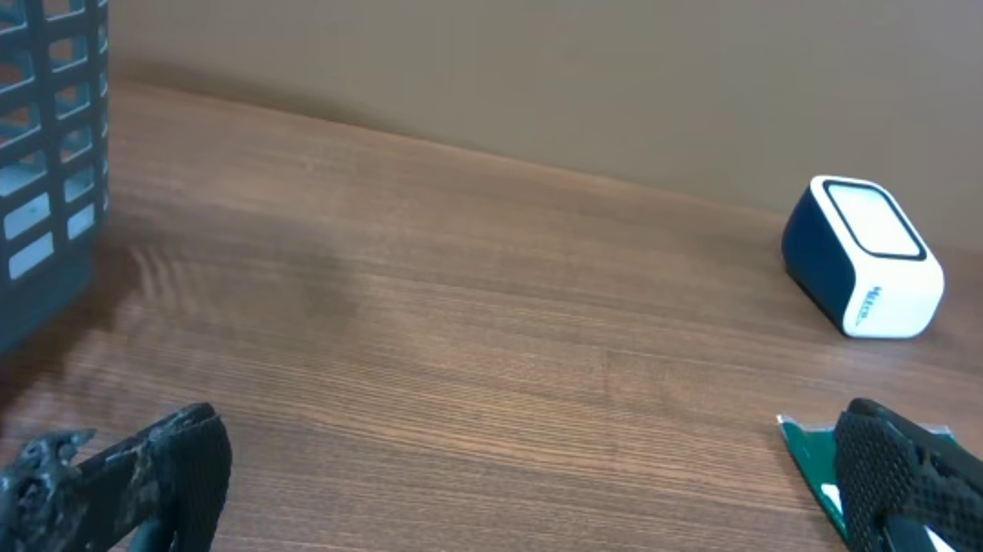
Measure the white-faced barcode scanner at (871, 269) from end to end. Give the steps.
Physical size ~ 13.9 cm
Edge pixels: (803, 194), (924, 328)
Size in pixels = sqrt((924 - 803)**2 + (328 - 194)**2) = 181 px
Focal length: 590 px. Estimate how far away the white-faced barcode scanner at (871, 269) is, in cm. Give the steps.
Distance = focal length * physical size / size in pixels = 590 * 13.9 / 181 = 45.3 cm
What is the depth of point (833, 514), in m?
0.31
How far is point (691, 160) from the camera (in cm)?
62.6
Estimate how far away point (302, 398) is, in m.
0.30
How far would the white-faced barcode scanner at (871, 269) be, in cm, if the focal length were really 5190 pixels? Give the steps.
Distance = focal length * physical size / size in pixels = 5190 * 13.9 / 181 = 398.6 cm
